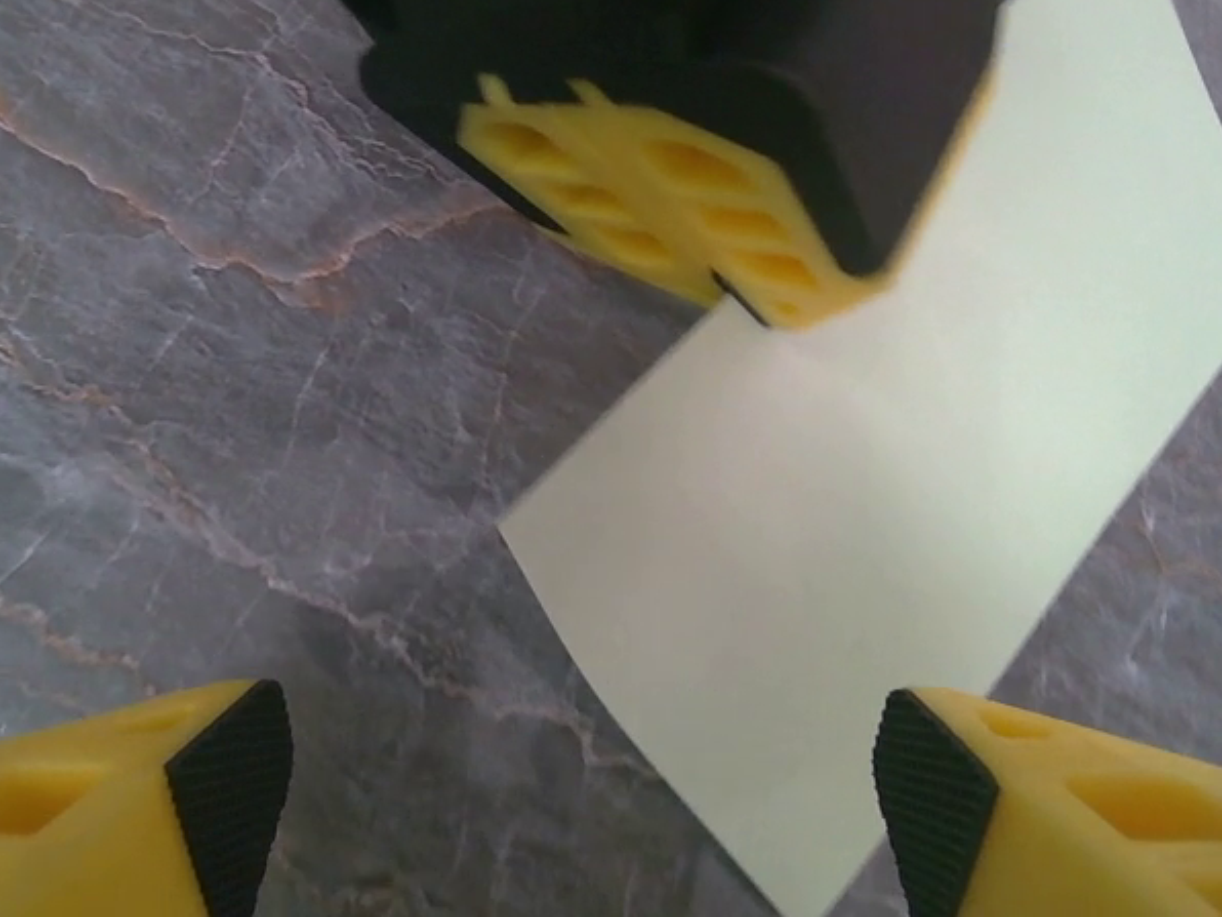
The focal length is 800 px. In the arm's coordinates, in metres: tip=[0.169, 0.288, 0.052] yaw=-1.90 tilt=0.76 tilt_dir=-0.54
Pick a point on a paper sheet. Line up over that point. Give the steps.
Paper sheet: at (827, 517)
Spot straight below the gripper: (537, 699)
Offset right in the image ≈ 0.046 m
Offset up in the image ≈ 0.028 m
Image right, in the arm's axes = (cos(yaw), sin(yaw)) = (cos(-1.90), sin(-1.90)) = (-0.323, -0.946)
Image up, in the arm's axes = (-sin(yaw), cos(yaw)) = (0.946, -0.323)
Move = offset right * image right + offset up * image up = 0.046 * (-0.323, -0.946) + 0.028 * (0.946, -0.323) = (0.012, -0.053) m
Target = tip + move = (0.169, 0.288) + (0.012, -0.053) = (0.181, 0.235) m
Length of the move = sqrt(0.012^2 + (-0.053)^2) = 0.054 m
Already lined up (within 0.02 m)? 0.054 >= 0.02, so no
